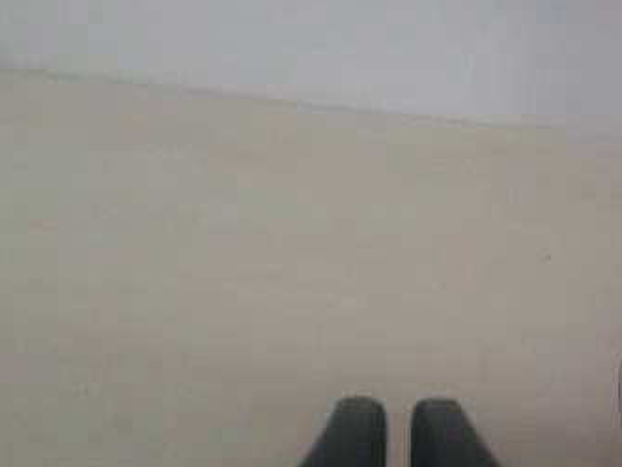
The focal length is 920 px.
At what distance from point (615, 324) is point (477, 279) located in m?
0.079

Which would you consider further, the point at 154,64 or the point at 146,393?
the point at 154,64

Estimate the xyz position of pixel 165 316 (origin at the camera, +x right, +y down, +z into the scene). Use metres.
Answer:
(-0.071, 0.041, 0.460)

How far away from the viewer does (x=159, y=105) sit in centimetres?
68.0

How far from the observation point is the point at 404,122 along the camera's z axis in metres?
0.693

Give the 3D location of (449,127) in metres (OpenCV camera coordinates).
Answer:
(0.104, -0.080, 0.689)

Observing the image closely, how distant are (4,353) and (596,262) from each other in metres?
0.325

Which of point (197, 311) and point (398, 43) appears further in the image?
point (398, 43)

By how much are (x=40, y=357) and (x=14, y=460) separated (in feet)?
0.211

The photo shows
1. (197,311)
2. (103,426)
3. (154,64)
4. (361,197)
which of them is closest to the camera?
(103,426)

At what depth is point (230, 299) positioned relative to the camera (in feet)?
1.562

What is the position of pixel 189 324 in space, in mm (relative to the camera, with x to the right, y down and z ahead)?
(-59, 44, 457)

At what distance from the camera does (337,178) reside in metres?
0.603

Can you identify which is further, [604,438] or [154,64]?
[154,64]

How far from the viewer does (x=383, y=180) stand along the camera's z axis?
1.985 feet

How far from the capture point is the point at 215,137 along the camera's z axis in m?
0.644

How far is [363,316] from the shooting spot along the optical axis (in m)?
0.470

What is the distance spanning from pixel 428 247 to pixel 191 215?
5.50 inches

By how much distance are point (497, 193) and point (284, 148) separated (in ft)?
0.487

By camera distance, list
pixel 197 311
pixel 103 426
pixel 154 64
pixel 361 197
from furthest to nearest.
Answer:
pixel 154 64
pixel 361 197
pixel 197 311
pixel 103 426

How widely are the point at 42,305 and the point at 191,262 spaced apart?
0.262ft

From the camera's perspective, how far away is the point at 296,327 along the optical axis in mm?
459

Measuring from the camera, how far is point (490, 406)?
1.361ft
